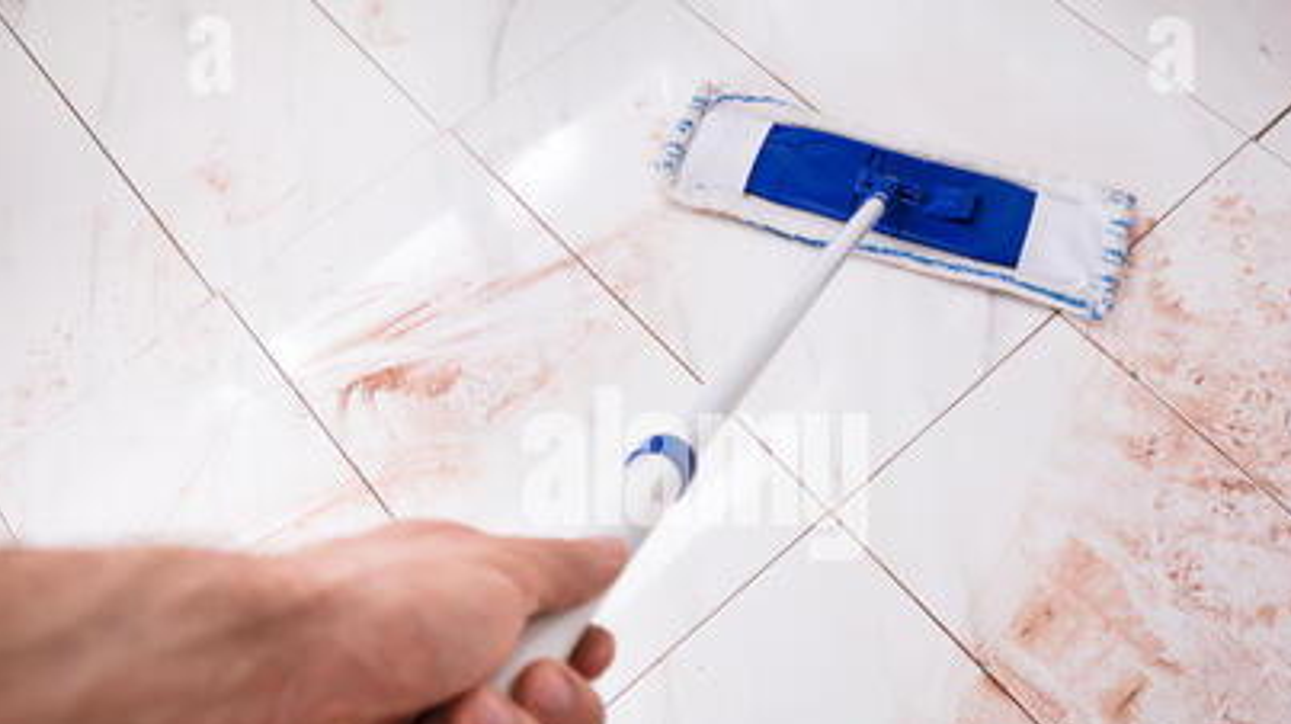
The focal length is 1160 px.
The actual length of the white microfiber mop pad at pixel <1045, 254> is close to 41.4 cm.
A ruler laid along the mop head at pixel <917, 190> would read about 41.4 cm.
